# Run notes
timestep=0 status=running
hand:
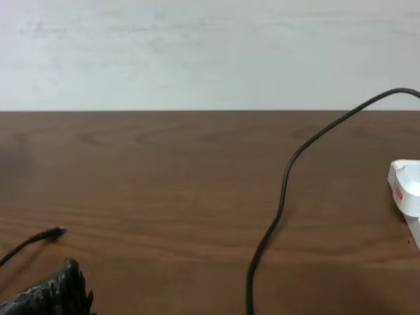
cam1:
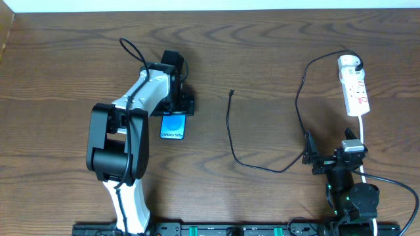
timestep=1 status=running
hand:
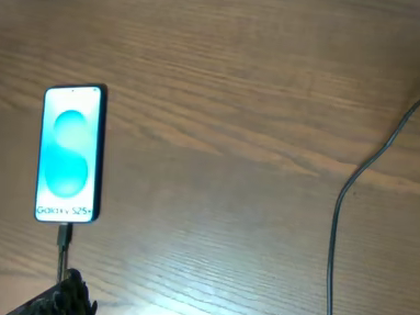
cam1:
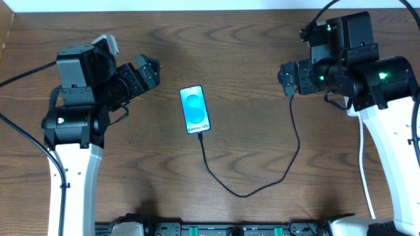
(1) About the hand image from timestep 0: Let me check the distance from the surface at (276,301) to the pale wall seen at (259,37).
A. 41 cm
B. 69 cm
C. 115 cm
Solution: A.
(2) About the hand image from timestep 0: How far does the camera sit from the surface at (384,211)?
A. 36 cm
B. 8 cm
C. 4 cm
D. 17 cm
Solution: A.
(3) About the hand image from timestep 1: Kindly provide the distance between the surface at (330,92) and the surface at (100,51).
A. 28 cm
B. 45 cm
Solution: A.
